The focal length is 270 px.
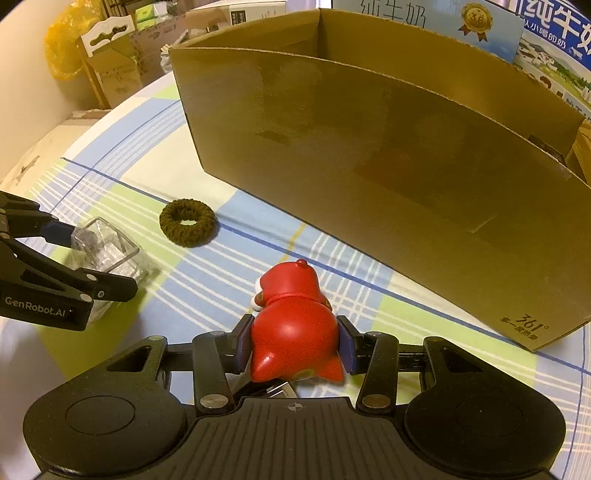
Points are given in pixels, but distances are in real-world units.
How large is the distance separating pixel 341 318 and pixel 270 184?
0.381 ft

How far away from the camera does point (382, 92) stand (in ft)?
0.31

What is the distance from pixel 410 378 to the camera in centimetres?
14.1

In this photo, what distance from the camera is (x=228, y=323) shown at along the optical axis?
169mm

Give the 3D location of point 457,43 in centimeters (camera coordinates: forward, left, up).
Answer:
(18.0, -16.3, 21.2)

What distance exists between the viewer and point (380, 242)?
17.2 cm

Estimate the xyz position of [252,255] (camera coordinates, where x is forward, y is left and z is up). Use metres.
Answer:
(0.196, 0.031, -0.001)

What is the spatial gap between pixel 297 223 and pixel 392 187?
0.300 feet

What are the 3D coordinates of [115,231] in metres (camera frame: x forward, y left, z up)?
(0.176, 0.137, 0.018)

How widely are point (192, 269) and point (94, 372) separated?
0.14 m

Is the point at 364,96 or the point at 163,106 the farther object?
the point at 163,106

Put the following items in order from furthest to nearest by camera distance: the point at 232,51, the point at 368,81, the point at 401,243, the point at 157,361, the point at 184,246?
the point at 184,246 > the point at 401,243 > the point at 232,51 > the point at 368,81 > the point at 157,361

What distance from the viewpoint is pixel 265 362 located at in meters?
0.11

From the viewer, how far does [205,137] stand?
0.20 meters

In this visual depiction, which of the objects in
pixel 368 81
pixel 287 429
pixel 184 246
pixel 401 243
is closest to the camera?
pixel 287 429

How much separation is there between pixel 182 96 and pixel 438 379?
0.23 meters

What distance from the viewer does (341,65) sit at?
0.10 m

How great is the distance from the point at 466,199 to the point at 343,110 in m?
0.07

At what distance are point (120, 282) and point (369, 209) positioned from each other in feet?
0.52

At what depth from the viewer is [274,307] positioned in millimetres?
119

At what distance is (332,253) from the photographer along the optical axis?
19.5 cm

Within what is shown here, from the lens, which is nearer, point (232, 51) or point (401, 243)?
point (232, 51)

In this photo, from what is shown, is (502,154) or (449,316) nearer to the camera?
(502,154)
